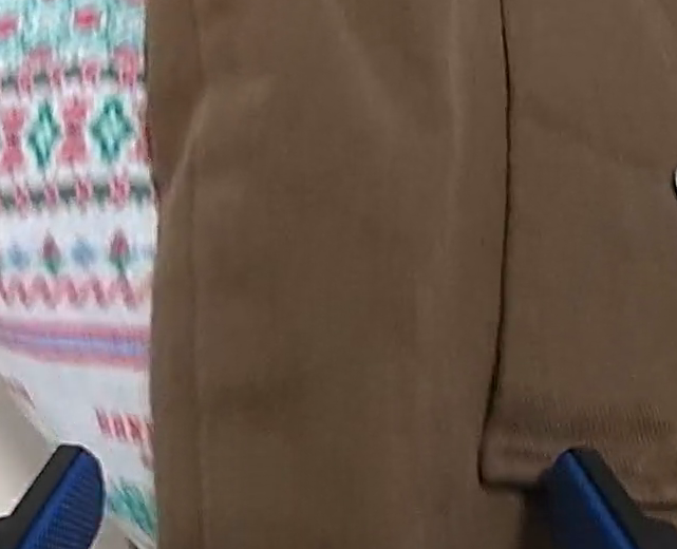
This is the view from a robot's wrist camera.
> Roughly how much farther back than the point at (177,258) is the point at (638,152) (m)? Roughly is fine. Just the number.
0.02
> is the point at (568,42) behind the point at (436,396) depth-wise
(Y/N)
Y
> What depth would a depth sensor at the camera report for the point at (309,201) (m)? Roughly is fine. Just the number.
0.13
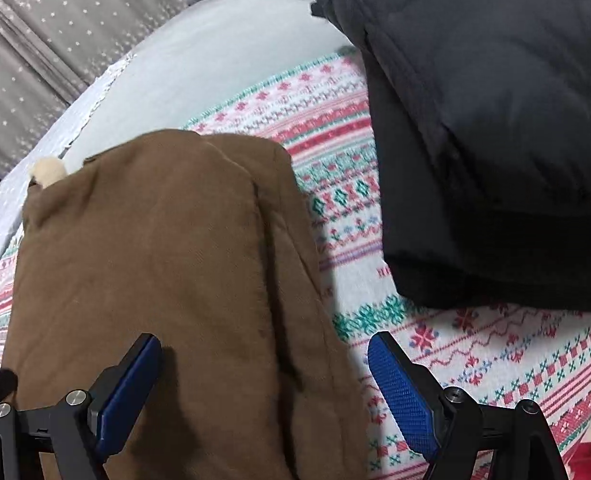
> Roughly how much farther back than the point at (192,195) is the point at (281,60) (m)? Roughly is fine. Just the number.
0.22
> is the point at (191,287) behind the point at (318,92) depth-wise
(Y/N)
N
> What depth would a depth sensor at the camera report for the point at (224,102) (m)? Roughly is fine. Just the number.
0.34
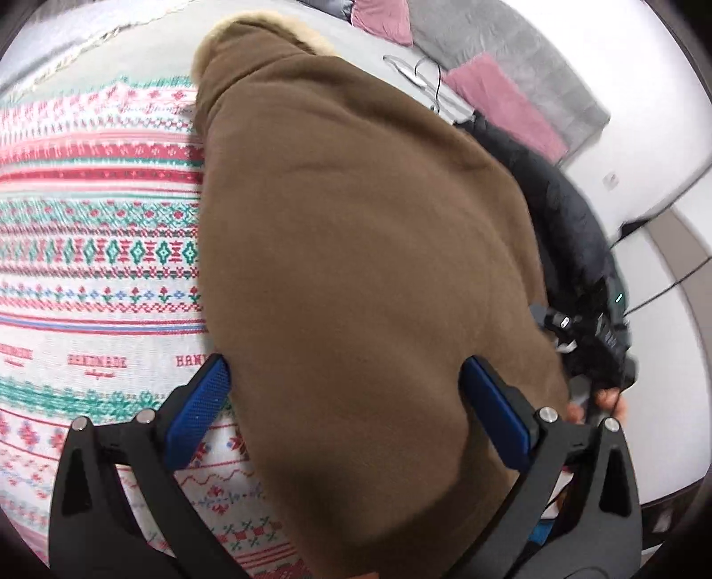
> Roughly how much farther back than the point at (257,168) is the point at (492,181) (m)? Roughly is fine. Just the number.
0.06
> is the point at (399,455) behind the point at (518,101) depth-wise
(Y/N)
N
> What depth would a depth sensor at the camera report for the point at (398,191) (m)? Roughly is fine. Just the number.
0.12
